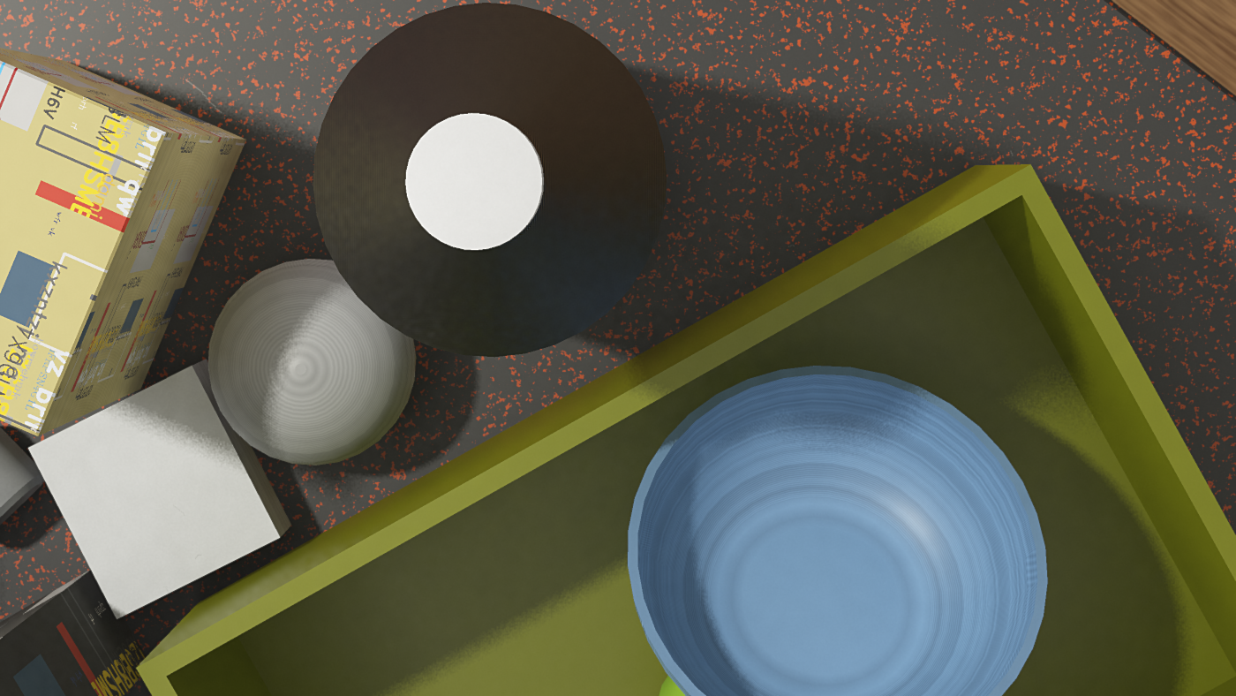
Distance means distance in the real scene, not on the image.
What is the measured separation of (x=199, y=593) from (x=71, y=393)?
159 mm

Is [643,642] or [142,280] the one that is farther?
[643,642]

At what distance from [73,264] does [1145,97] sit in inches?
14.51

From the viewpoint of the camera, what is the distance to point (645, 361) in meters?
0.862

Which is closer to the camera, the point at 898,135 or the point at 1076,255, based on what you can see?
the point at 1076,255

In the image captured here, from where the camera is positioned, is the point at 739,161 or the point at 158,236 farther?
the point at 739,161

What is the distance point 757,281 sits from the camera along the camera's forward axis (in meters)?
0.907

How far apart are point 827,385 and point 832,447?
0.080 ft

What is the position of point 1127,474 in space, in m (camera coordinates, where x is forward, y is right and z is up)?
(0.903, 0.170, -0.042)

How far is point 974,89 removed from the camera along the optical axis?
90.3 cm

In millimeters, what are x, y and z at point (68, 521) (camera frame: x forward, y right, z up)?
(880, -179, -56)

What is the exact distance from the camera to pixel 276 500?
90.8 centimetres

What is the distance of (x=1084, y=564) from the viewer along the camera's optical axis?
2.988ft

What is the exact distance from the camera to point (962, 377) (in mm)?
907

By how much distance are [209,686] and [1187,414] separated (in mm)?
337

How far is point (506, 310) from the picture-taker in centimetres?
65.2

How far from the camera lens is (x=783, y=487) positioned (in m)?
0.862
